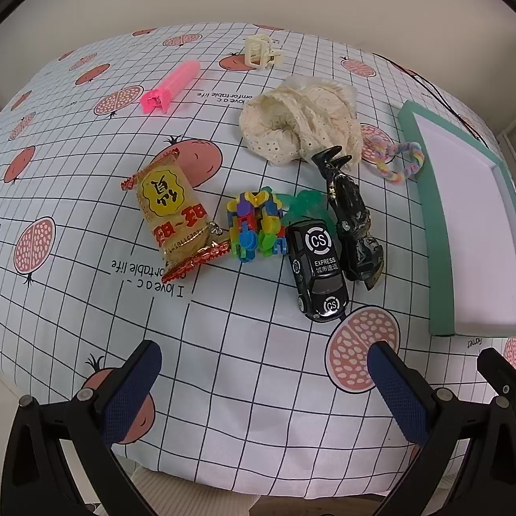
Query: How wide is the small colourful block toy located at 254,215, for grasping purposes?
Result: about 3.5cm
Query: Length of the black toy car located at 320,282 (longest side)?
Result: about 6.9cm
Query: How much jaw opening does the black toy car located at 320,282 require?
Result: about 3.2cm
